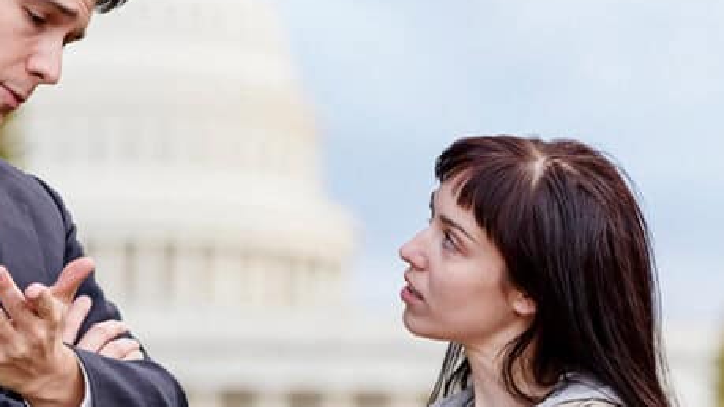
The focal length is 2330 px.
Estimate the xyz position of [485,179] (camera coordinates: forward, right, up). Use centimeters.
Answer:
(403, 21, 4)

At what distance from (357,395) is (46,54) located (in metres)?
75.6

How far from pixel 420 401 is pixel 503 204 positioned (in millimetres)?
74116

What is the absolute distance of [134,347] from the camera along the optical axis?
3.95 metres

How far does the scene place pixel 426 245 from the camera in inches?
160

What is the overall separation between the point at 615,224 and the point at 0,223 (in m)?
1.05

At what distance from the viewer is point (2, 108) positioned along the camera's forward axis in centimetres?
387

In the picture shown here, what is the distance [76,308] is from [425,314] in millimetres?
618

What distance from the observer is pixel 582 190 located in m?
3.98

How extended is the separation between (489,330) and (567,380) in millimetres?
163

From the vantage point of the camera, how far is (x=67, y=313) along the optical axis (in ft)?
12.0

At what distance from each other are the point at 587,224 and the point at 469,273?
0.22 metres

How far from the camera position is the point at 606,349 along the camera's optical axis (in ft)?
13.0

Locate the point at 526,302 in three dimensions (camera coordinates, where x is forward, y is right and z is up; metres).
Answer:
(4.03, 0.28, -0.17)

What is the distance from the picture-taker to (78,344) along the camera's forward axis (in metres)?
3.85

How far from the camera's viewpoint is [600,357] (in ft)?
13.0

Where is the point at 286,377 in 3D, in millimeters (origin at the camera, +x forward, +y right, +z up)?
(79119, -2574, -5929)

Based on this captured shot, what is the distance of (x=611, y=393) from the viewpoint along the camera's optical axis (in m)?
3.94
